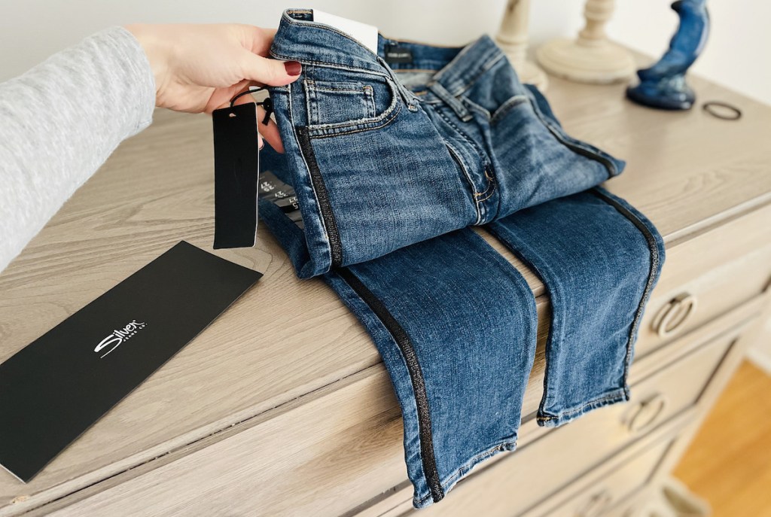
Relative to the camera, the jeans waistband sits at a depth of 822mm.
Looking through the camera, the spot at [86, 420] is about 673mm away.
In this photo, of the spot at [548, 413] and the spot at [16, 197], the one closer to the camera is the spot at [16, 197].
The spot at [86, 420] and the jeans waistband at [361, 58] are 426mm apart.
The spot at [228, 388] is at a depth of 712mm.
The distance separating the spot at [16, 197] and the spot at [228, 388] is roughly 233mm.
